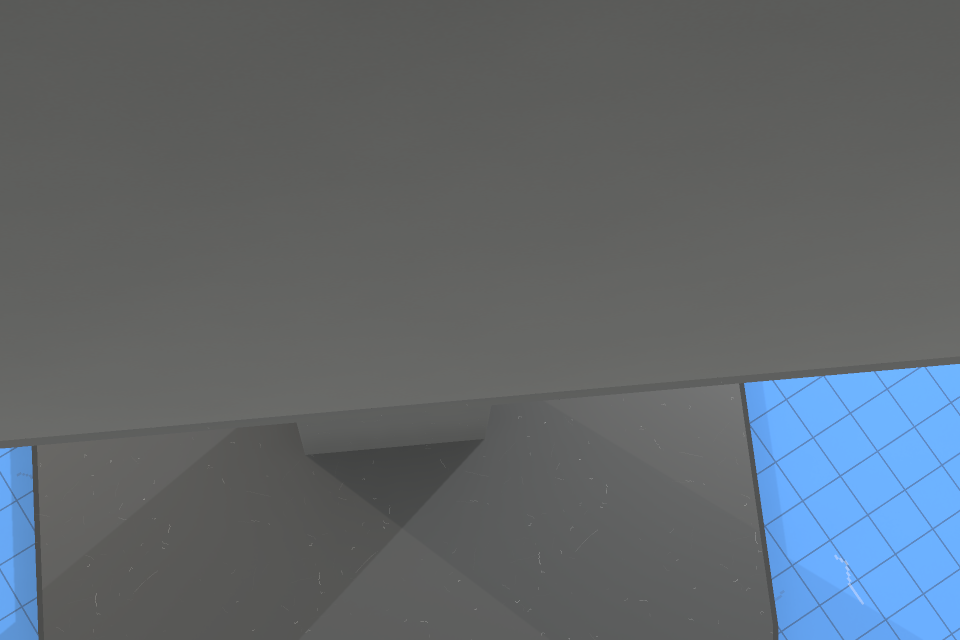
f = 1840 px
camera to pixel (x=735, y=458) distance pls
Answer in a sentence. I'd estimate 56.6 cm.
Is pixel (x=418, y=85) or pixel (x=244, y=245) the nearer one? Answer in a sentence. Pixel (x=418, y=85) sits closer.
Please compute the straight-line distance between pixel (x=485, y=513) and pixel (x=244, y=245). Tell me briefly. Estimated: 24.4 cm.
Pixel (x=725, y=465) — depth? Answer in a sentence. That's 56.5 cm.
